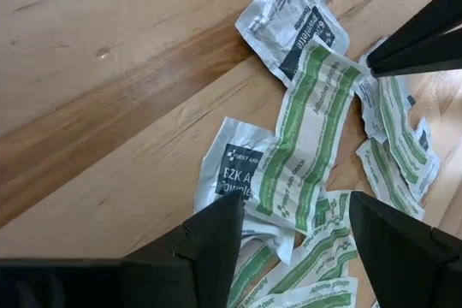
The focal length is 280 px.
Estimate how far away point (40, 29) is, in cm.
6.9
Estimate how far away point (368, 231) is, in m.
0.09
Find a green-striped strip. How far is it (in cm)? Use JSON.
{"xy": [291, 279], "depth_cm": 13.4}
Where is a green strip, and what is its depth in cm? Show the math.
Pixel: (320, 54)
Edge pixels: (260, 211), (320, 46)
Apparent span = √((320 - 260)² + (211 - 46)²) = 176 px
Real span ≈ 8.0 cm
Distance from the camera = focal length · real span / apparent span = 280 · 8.0 / 176 = 12.7 cm
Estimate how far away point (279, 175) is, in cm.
12.1
